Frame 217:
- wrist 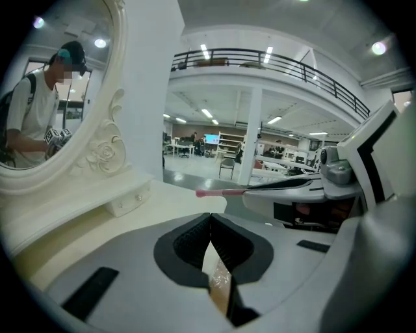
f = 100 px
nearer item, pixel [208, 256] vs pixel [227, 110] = pixel [208, 256]
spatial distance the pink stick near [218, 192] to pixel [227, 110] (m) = 4.496
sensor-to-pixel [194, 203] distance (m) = 0.369
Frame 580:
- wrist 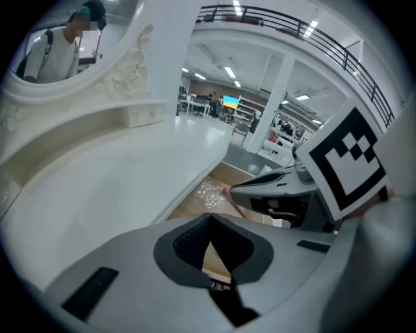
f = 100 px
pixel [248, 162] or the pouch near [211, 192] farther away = pixel [248, 162]
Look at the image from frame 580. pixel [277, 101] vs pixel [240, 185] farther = pixel [277, 101]
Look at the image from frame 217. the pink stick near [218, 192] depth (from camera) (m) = 0.166
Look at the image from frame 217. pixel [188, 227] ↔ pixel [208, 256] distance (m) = 0.192
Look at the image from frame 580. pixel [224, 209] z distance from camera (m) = 0.292
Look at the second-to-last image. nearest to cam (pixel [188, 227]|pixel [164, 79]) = pixel [188, 227]
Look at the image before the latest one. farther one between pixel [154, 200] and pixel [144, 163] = pixel [144, 163]
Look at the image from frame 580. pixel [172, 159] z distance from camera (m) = 0.203
